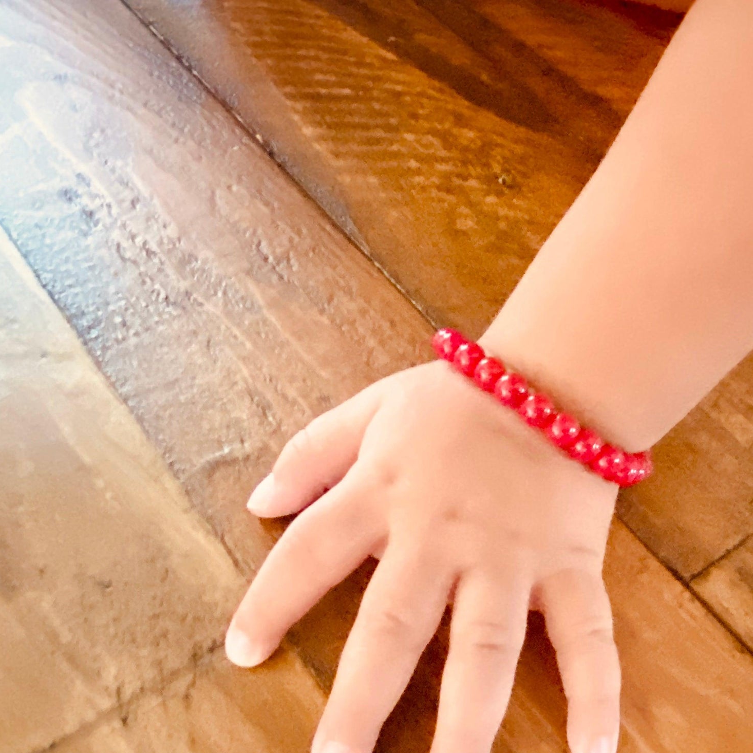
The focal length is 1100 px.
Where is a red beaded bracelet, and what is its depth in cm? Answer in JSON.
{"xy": [541, 412], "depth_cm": 20.1}
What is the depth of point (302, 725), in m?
0.193
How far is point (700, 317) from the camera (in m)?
0.194
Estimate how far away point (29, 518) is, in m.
0.204
